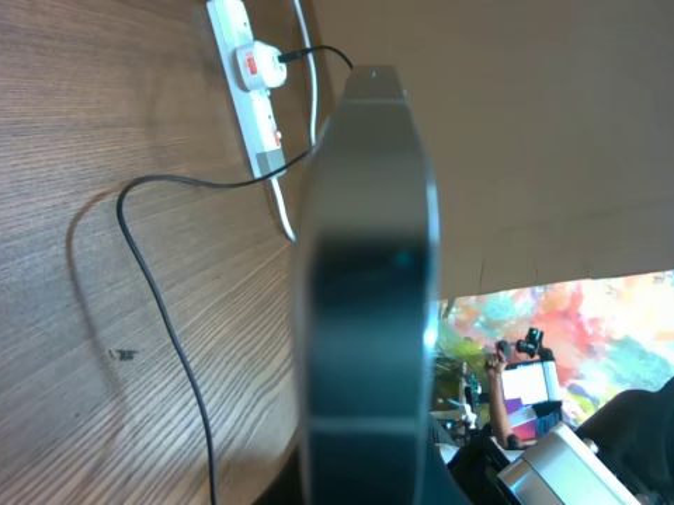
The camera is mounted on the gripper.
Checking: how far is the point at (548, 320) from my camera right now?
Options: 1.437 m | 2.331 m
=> 2.331 m
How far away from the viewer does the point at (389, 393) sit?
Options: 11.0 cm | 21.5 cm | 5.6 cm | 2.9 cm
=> 5.6 cm
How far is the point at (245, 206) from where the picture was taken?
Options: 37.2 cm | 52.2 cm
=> 52.2 cm
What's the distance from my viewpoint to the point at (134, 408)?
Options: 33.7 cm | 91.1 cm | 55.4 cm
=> 33.7 cm
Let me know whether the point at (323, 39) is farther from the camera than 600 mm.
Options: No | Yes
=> Yes
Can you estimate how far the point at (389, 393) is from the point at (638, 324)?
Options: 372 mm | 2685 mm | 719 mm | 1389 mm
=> 2685 mm
